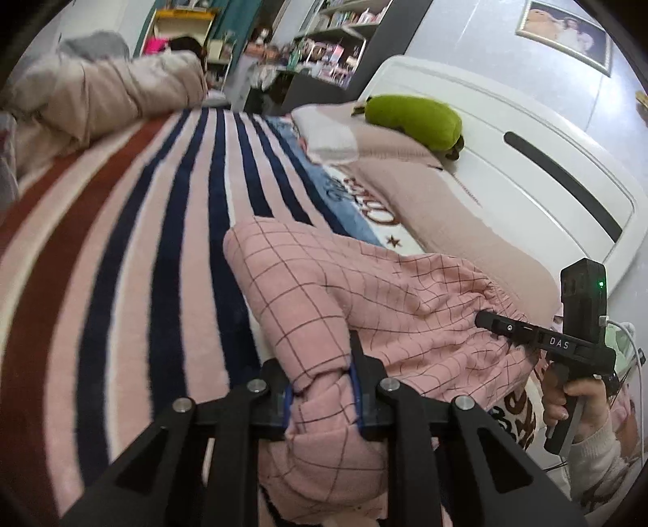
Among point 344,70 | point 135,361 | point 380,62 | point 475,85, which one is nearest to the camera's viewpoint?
point 135,361

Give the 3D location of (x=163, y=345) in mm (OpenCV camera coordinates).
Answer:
(-132, 61, 171)

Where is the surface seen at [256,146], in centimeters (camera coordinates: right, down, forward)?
(-18.2, -35.3, 61.9)

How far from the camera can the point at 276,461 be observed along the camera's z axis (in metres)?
0.071

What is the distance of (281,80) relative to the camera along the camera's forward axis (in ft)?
3.993

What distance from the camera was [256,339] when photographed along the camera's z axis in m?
0.215

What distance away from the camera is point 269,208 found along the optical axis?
394mm

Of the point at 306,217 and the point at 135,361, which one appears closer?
the point at 135,361

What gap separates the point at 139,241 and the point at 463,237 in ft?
1.860

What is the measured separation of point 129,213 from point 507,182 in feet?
3.223

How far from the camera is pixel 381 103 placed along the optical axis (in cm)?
71.8

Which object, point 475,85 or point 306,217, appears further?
point 475,85

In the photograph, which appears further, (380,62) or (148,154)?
(380,62)

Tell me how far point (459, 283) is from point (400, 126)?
71.0 centimetres

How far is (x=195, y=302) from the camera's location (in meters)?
0.216

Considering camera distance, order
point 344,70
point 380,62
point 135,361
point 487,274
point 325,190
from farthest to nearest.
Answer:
point 344,70 → point 380,62 → point 325,190 → point 487,274 → point 135,361

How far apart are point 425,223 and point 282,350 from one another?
480mm

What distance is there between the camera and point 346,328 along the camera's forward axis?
0.359 feet

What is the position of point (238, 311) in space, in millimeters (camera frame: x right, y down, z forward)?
(-81, 38, 230)

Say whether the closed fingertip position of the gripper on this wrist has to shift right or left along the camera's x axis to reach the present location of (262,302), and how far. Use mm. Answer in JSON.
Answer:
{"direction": "left", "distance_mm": 27}

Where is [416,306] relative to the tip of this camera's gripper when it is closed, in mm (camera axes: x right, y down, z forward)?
(78, -7, 59)

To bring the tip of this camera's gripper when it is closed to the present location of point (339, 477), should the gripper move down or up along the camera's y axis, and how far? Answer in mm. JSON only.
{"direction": "down", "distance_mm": 37}

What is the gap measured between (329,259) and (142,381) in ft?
0.555

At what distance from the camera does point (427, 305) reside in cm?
19.8

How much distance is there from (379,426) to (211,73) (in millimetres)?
2763

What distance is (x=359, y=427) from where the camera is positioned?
0.068m

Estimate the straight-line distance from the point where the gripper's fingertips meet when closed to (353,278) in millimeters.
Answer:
41
